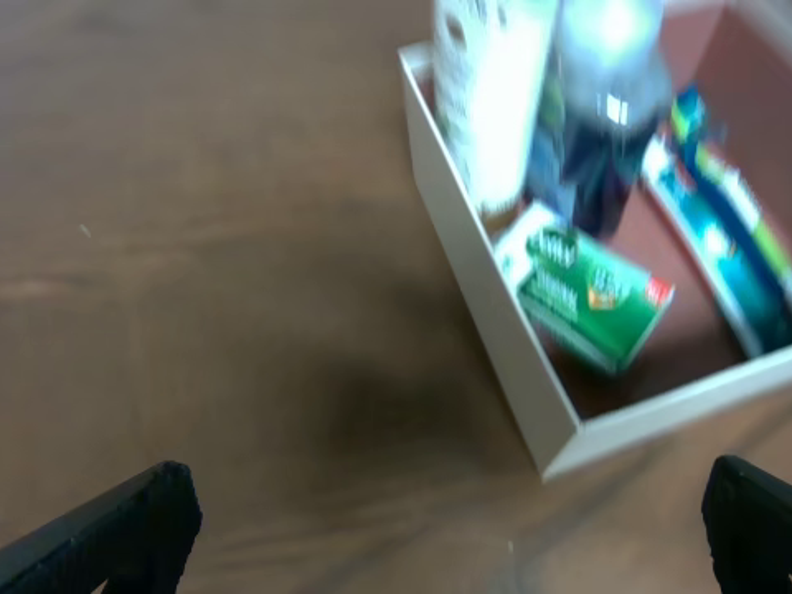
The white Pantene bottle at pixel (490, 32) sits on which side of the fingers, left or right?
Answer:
Right!
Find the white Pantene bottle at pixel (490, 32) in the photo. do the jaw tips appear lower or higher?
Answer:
In the photo, the jaw tips appear lower than the white Pantene bottle at pixel (490, 32).
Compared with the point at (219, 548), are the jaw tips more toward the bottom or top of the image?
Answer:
The jaw tips are nearer the top of the image than the point at (219, 548).
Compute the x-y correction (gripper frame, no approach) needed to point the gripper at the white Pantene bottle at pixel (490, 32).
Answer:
The gripper should go 0.020 meters to the right and 0.074 meters up.
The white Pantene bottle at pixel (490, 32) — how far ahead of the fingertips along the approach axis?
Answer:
Estimated 0.146 meters.
